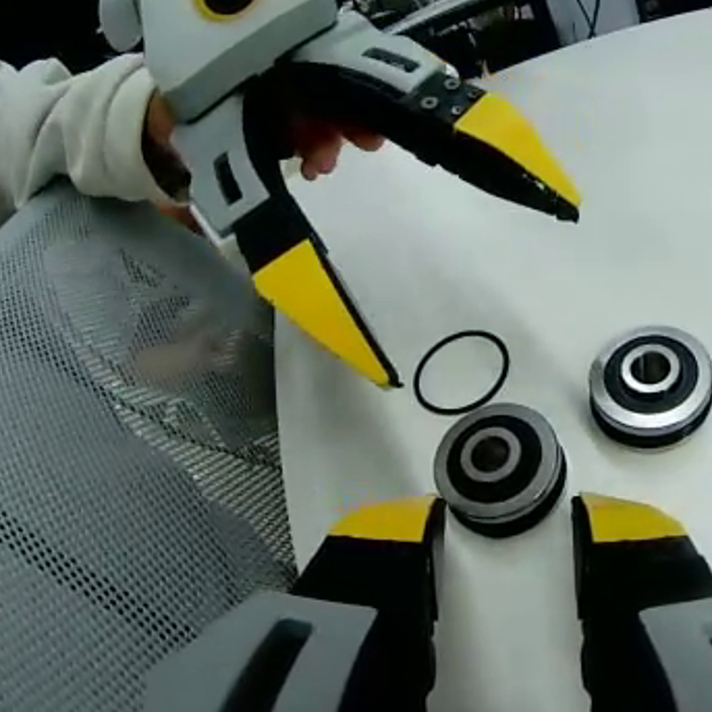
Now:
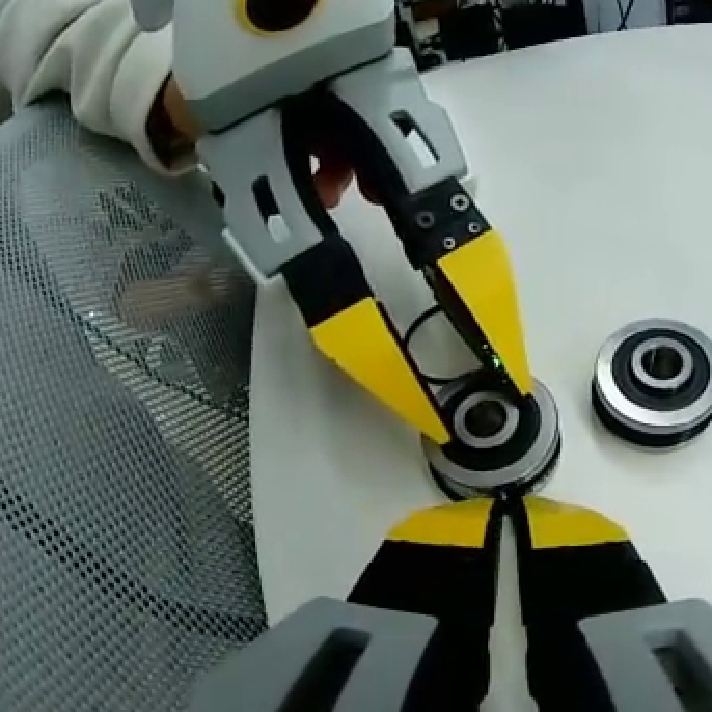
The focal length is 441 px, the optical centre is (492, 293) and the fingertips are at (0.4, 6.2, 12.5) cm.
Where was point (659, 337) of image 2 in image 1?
[645, 344]
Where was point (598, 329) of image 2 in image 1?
[590, 343]
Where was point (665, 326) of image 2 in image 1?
[650, 333]
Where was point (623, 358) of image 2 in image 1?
[614, 369]
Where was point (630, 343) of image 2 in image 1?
[618, 354]
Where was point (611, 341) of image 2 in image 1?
[602, 354]
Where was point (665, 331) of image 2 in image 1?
[651, 337]
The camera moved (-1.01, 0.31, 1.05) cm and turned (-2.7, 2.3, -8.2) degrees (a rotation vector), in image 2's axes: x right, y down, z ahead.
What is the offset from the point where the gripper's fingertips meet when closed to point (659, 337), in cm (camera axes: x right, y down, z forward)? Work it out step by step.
Same point in image 1: (645, 344)
Lens distortion: small
Corrected for the turn = (645, 344) rotated by (2.7, -2.3, 8.2) degrees = (618, 342)
Shift in x = 618 - 659 = -41 px
Pixels from centre = 618 - 492 = 126 px
Depth = (focal length * move right - pixels from centre * move ahead) / shift = (441 * (-1.01) - 126 * 1.05) / (-41) = (-445.41 - 132.3) / (-41) = -577.71 / (-41) = 14.1 cm
Right of the camera ~ 5.6 cm
Down from the camera ~ 1.5 cm
From the fingertips = (right, down, depth) - fingertips = (5.6, 1.5, 14.1) - (0.4, 6.2, 12.5) = (5.2, -4.7, 1.6) cm
Would closing now pinch that exact spot? no
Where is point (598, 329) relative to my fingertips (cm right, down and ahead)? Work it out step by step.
Same point in image 1: (590, 343)
Lens distortion: small
Corrected for the turn = (590, 343) rotated by (2.7, -2.3, 8.2) degrees = (565, 334)
Shift in x = 565 - 598 = -33 px
Pixels from centre = 565 - 492 = 73 px
Depth = (focal length * move right - pixels from centre * move ahead) / shift = (441 * (-1.01) - 73 * 1.05) / (-33) = (-445.41 - 76.65) / (-33) = -522.06 / (-33) = 15.8 cm
Right of the camera = (x - centre x) * depth / focal length = (598 - 492) * 15.8 / 441 = 3.8 cm
Down from the camera = (y - centre y) * depth / focal length = (329 - 293) * 15.8 / 441 = 1.3 cm
From the fingertips = (right, down, depth) - fingertips = (3.8, 1.3, 15.8) - (0.4, 6.2, 12.5) = (3.4, -4.9, 3.3) cm
Would closing now pinch that exact spot? no
